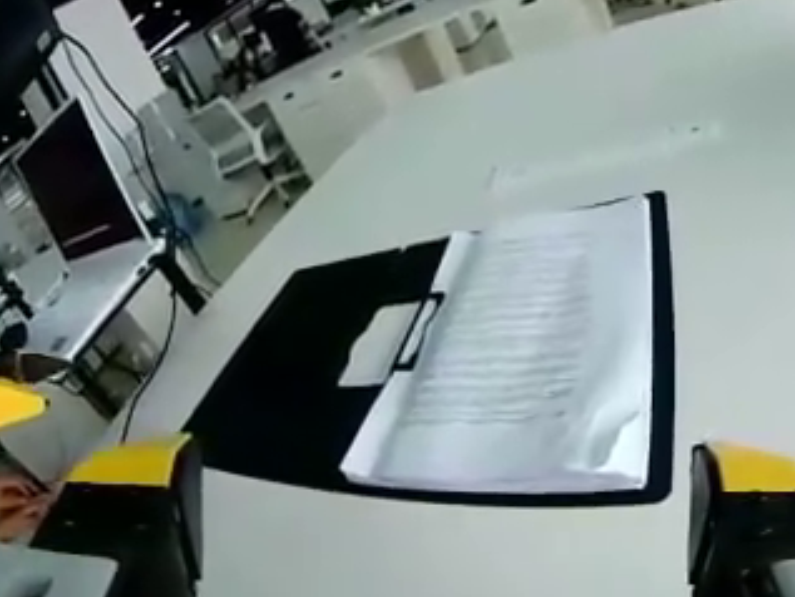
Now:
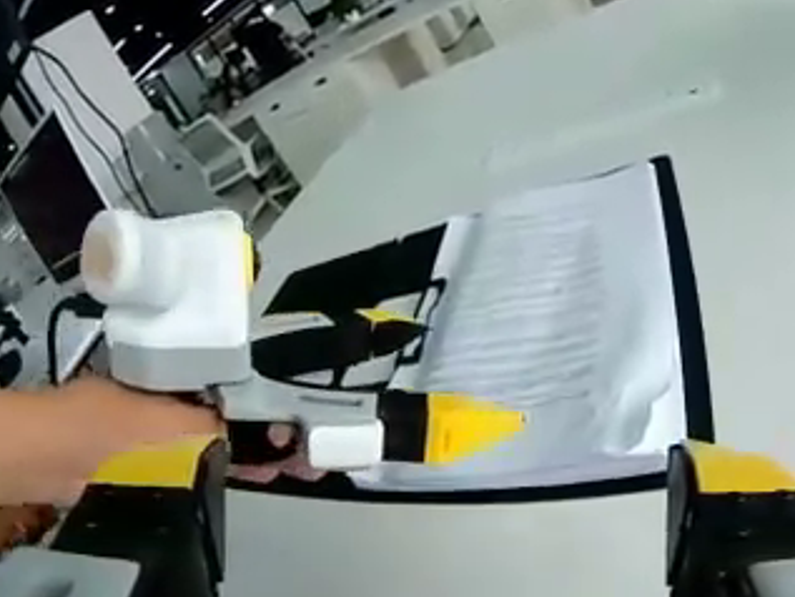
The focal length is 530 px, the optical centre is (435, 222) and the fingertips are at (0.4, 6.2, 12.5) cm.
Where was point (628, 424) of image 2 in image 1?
[596, 445]
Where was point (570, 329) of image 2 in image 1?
[554, 352]
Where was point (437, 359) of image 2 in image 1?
[430, 369]
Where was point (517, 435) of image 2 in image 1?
[497, 446]
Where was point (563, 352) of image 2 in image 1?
[545, 373]
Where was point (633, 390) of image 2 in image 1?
[604, 414]
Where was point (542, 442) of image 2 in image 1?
[519, 455]
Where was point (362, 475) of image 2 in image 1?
[353, 470]
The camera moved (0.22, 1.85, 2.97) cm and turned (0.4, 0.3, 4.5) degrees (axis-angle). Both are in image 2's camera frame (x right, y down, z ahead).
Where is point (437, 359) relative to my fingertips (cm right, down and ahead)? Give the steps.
In image 1: (430, 369)
Lens distortion: small
Without the rotation = (430, 369) rotated by (-0.4, -0.3, -4.5) degrees = (439, 373)
Disparity in y = 373 - 359 = 14 px
Pixels from centre = 373 - 222 = 151 px
Depth = (focal length * move down - pixels from centre * move ahead) / disparity = (530 * 1.85 - 151 * 2.97) / 14 = (980.5 - 448.47) / 14 = 532.03 / 14 = 38.0 cm
Right of the camera: about 0.1 cm
Down from the camera: about 10.1 cm
From the fingertips = (right, down, depth) - fingertips = (0.1, 10.1, 38.0) - (0.4, 6.2, 12.5) = (-0.3, 3.9, 25.5) cm
Between the fingers? no
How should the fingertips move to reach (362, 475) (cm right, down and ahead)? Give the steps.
In image 1: (353, 470)
Lens distortion: too large to triangulate
Estimated depth: about 32.0 cm
Right of the camera: about -4.9 cm
Down from the camera: about 16.8 cm
From the fingertips = (right, down, depth) - fingertips = (-4.9, 16.8, 32.0) - (0.4, 6.2, 12.5) = (-5.3, 10.6, 19.5) cm
Between the fingers? no
